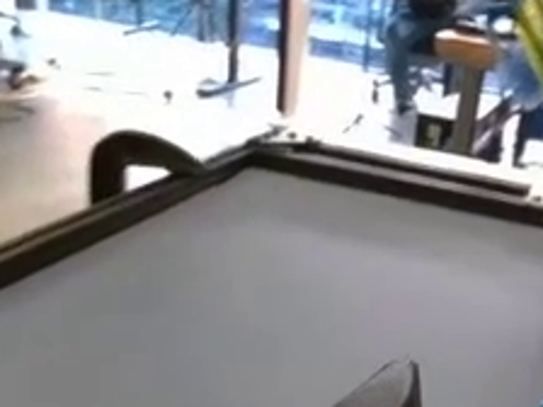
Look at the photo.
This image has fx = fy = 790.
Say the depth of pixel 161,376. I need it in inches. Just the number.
18.0
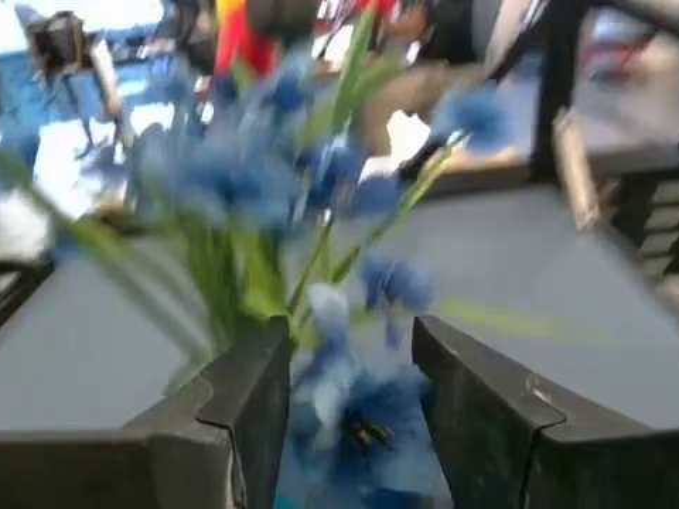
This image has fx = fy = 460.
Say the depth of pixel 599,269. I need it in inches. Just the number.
19.8
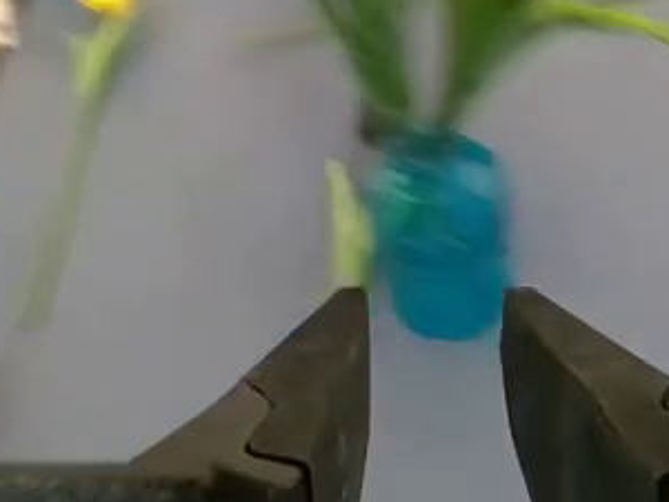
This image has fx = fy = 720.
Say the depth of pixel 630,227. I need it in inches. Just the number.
14.7
